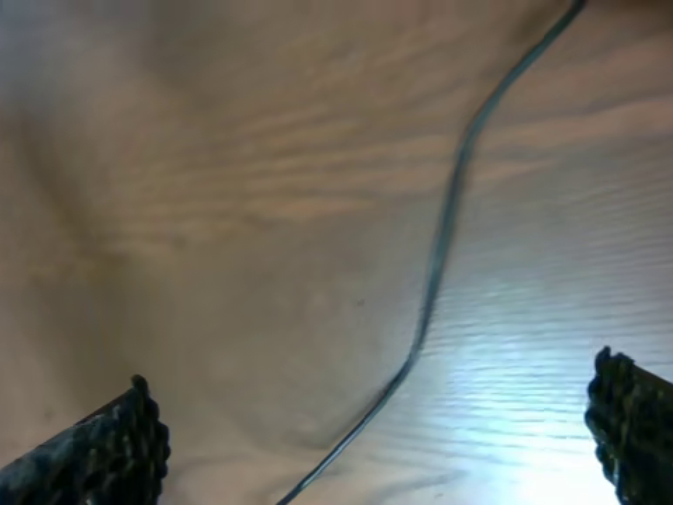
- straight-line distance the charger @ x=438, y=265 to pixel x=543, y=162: 8.1 cm
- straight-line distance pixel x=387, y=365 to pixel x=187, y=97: 24.1 cm
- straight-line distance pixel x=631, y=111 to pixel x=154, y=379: 40.9 cm
